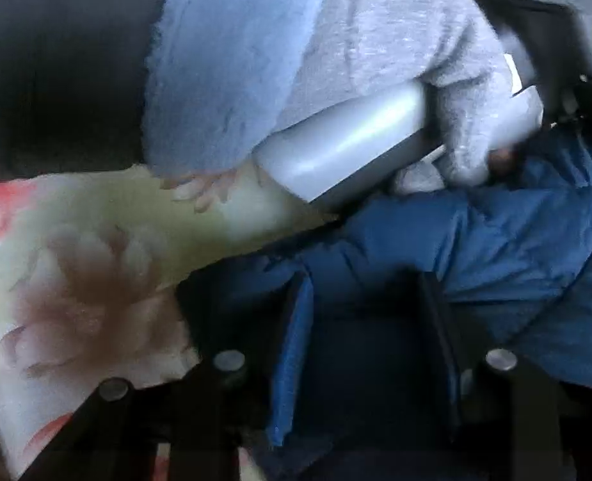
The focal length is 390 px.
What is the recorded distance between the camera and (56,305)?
0.15 m

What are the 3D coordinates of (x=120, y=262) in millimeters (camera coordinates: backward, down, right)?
(-175, 12, -83)

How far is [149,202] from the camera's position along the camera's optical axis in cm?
19.7

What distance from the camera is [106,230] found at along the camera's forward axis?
0.18m

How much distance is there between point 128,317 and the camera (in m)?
0.16

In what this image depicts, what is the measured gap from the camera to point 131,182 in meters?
0.20

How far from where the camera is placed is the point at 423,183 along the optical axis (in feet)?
0.46

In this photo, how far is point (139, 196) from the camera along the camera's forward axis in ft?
0.65

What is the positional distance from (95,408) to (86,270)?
11.4cm

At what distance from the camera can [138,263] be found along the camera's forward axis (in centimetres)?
17.8

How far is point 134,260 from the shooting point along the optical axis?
0.585 ft

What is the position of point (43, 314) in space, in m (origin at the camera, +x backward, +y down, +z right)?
(-0.150, 0.036, -0.114)

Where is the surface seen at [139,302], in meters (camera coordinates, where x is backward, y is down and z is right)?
(-0.168, 0.029, -0.071)
